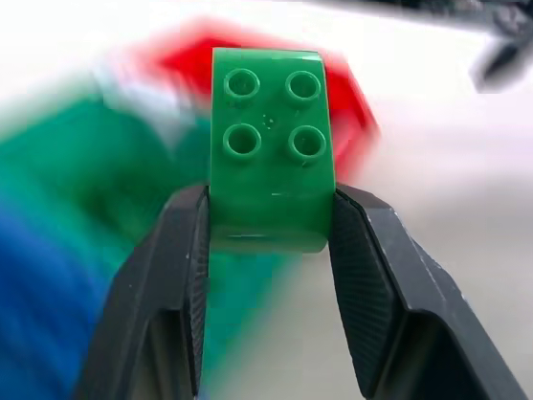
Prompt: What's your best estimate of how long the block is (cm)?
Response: 5.3 centimetres

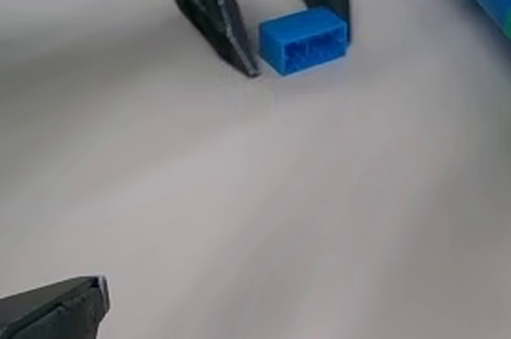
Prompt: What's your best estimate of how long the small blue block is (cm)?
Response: 3.5 centimetres

